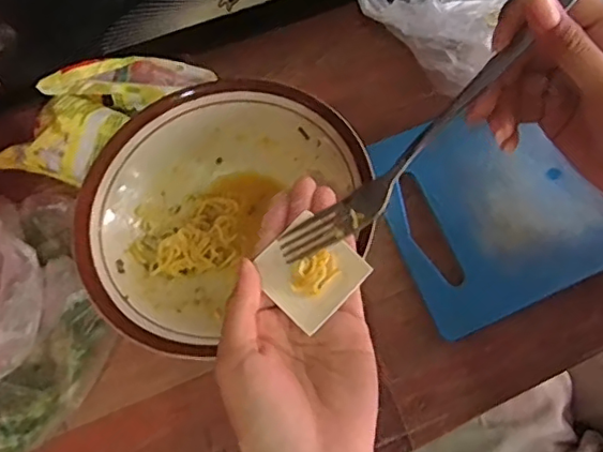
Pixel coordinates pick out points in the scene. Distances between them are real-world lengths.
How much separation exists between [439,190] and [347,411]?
0.583 ft

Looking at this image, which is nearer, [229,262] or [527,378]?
[527,378]

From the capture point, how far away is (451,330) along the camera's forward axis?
37.6 centimetres

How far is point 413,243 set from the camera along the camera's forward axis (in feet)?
1.30

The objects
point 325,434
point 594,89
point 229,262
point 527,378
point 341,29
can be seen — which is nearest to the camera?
point 594,89

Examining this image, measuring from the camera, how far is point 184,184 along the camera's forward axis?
1.390 ft

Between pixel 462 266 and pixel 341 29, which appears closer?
pixel 462 266

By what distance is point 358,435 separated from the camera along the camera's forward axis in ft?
0.91

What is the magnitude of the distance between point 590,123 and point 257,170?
234mm

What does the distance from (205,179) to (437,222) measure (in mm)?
162

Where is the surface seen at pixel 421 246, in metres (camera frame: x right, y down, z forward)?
(0.081, 0.014, 0.395)

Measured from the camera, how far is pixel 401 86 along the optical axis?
1.430 feet

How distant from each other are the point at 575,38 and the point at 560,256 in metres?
0.18

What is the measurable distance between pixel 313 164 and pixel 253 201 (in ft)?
0.16

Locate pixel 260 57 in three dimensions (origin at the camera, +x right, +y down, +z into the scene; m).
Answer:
(-0.031, -0.134, 0.478)

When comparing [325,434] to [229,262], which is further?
[229,262]

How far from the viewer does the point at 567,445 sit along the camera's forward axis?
449mm

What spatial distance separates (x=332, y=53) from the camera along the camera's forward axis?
0.46m

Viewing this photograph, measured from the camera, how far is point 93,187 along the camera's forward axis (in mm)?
404

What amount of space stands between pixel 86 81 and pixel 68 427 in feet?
0.72

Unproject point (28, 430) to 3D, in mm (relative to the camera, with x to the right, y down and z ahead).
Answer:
(-154, 117, 388)

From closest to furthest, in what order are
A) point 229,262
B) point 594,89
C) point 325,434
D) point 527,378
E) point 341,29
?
1. point 594,89
2. point 325,434
3. point 527,378
4. point 229,262
5. point 341,29

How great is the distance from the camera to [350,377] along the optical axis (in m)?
0.29
